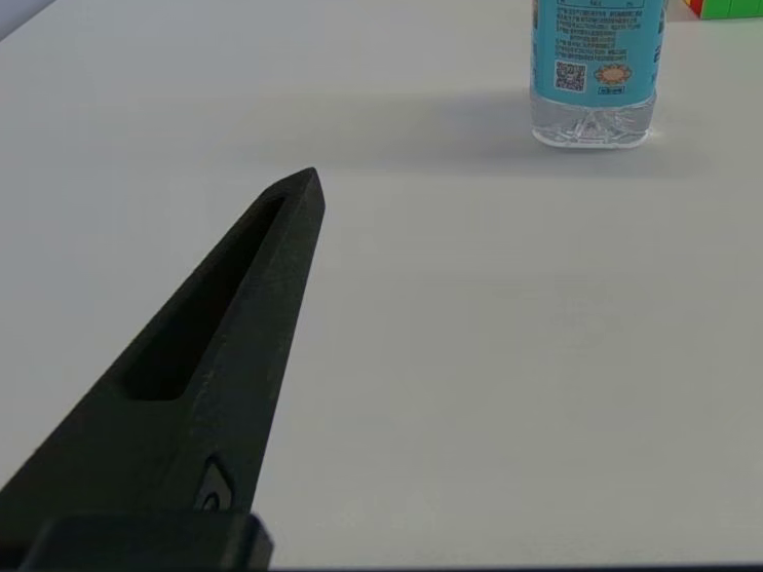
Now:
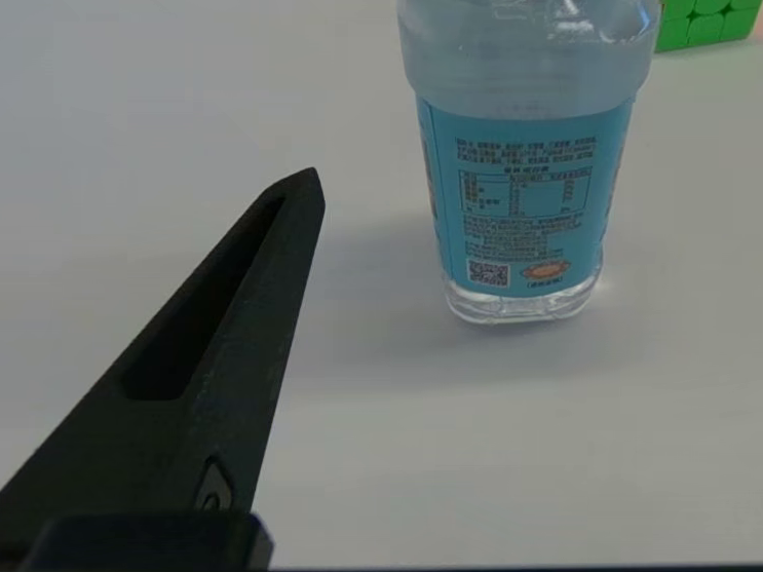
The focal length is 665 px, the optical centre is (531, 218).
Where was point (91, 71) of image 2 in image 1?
[278, 10]
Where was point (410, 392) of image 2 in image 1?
[501, 179]
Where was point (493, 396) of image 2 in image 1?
[565, 185]
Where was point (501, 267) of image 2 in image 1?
[580, 67]
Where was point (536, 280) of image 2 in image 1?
[605, 86]
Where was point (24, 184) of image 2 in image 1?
[227, 61]
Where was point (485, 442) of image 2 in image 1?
[557, 208]
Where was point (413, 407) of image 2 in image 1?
[503, 186]
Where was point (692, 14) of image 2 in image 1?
out of view
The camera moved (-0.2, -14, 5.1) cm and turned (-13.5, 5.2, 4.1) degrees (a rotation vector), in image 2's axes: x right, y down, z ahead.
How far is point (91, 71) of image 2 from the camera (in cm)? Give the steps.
In image 1: (278, 10)
Lens distortion: small
Without the rotation = (278, 10) rotated by (13.5, -5.2, -4.1) degrees = (150, -169)
Shift in y = -169 - 71 = -240 px
Pixels from centre = -169 - 218 = -387 px
Depth = (focal length × move down - pixels from centre × move ahead) / shift = (665 × (-14) - (-387) × 5.1) / (-240) = (-9310 - (-1973.7)) / (-240) = -7336.3 / (-240) = 30.6 cm
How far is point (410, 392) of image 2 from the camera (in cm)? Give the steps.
In image 1: (501, 179)
Lens distortion: small
Without the rotation = (501, 179) rotated by (13.5, -5.2, -4.1) degrees = (429, 20)
Shift in y = 20 - 392 = -372 px
Pixels from centre = 20 - 218 = -198 px
Depth = (focal length × move down - pixels from centre × move ahead) / shift = (665 × (-14) - (-198) × 5.1) / (-372) = (-9310 - (-1009.8)) / (-372) = -8300.2 / (-372) = 22.3 cm
